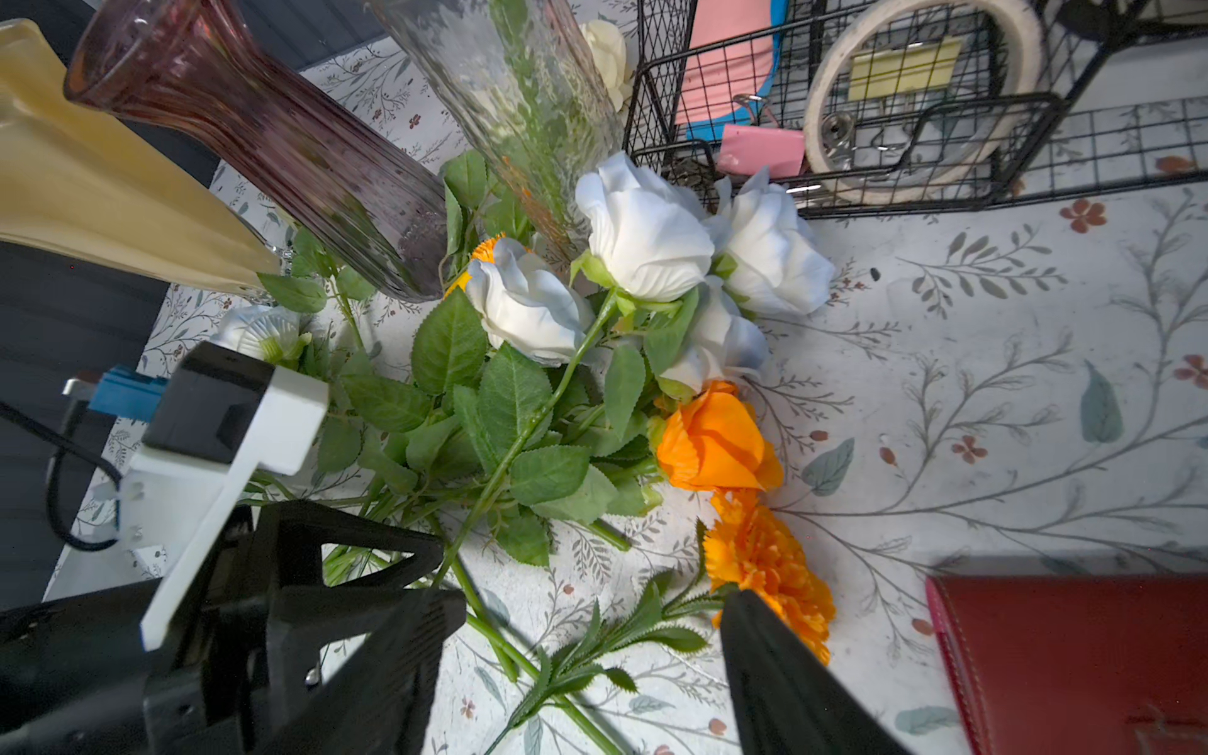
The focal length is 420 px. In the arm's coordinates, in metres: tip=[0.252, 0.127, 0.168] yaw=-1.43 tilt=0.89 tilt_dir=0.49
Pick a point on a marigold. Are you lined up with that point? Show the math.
Marigold: pixel (765, 570)
Where the gripper would land, going straight down: (698, 571)
Error right in the picture ≈ 0.035 m
Error up in the picture ≈ 0.003 m
Picture right, in the arm's axes = (cos(yaw), sin(yaw)) = (cos(-1.43), sin(-1.43)) = (0.140, -0.990)
Picture up, in the arm's axes = (-sin(yaw), cos(yaw)) = (0.990, 0.140)
Move = error right × picture right + error up × picture up = 0.035 × (0.140, -0.990) + 0.003 × (0.990, 0.140) = (0.008, -0.034) m
Goal = tip + move = (0.252, 0.127) + (0.008, -0.034) = (0.260, 0.093) m
Distance to move = √(0.008² + (-0.034)²) = 0.035 m
Lined up (within 0.02 m)? 0.035 ≥ 0.02, so no
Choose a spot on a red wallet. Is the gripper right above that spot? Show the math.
Red wallet: pixel (1072, 660)
Where the gripper would land, going straight down: (698, 571)
Error right in the picture ≈ 0.136 m
Error up in the picture ≈ -0.023 m
Picture right, in the arm's axes = (cos(yaw), sin(yaw)) = (cos(-1.43), sin(-1.43)) = (0.140, -0.990)
Picture up, in the arm's axes = (-sin(yaw), cos(yaw)) = (0.990, 0.140)
Move = error right × picture right + error up × picture up = 0.136 × (0.140, -0.990) + (-0.023) × (0.990, 0.140) = (-0.004, -0.138) m
Goal = tip + move = (0.252, 0.127) + (-0.004, -0.138) = (0.248, -0.011) m
Distance to move = √((-0.004)² + (-0.138)²) = 0.138 m
Lined up (within 0.02 m)? 0.138 ≥ 0.02, so no
